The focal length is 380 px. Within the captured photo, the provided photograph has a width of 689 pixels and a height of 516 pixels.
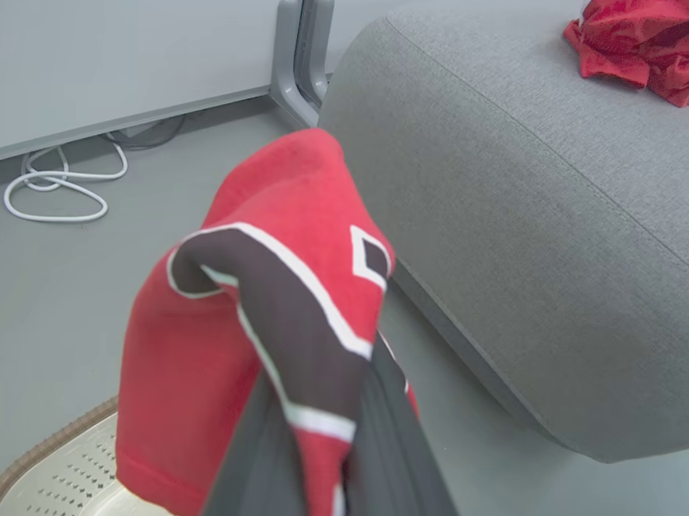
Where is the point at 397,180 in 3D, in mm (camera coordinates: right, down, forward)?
(62, -91, 443)

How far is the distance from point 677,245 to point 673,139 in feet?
0.380

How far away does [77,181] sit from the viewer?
597 mm

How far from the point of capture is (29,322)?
1.511ft

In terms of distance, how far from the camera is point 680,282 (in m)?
0.281

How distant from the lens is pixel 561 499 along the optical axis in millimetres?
482

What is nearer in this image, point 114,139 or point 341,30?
point 114,139

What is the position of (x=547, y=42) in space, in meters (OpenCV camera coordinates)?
(0.219, -0.233, 0.402)

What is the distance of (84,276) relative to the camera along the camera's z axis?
51.1 centimetres

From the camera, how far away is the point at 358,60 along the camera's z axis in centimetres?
44.9

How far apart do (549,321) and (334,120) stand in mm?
354

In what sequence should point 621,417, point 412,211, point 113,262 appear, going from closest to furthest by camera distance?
1. point 621,417
2. point 412,211
3. point 113,262

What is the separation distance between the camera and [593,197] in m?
0.311

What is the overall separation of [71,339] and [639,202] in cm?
61.7

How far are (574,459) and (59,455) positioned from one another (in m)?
0.593

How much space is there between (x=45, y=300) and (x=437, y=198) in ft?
1.683

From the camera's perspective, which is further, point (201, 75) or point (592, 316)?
point (201, 75)

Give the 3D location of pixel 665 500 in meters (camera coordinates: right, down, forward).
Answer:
(0.440, 0.333, 0.507)

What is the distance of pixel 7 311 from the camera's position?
46.1 cm

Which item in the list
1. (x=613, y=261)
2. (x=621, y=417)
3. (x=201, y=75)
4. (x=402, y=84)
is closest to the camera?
(x=613, y=261)

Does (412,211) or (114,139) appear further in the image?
(114,139)

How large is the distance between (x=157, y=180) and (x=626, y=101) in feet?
2.153

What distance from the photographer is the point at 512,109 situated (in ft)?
1.140
